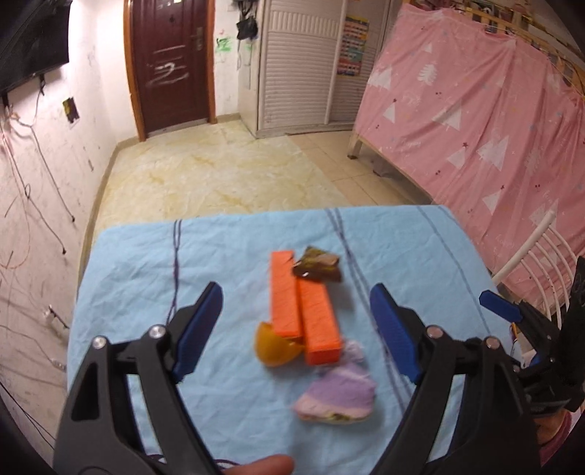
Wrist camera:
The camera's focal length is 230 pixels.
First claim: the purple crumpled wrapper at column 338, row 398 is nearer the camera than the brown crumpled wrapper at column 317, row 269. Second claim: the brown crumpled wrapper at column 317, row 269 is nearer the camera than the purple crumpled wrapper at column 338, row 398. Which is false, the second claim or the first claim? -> the second claim
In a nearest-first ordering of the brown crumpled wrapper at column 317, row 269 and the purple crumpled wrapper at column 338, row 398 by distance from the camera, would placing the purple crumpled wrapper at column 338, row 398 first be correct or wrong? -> correct
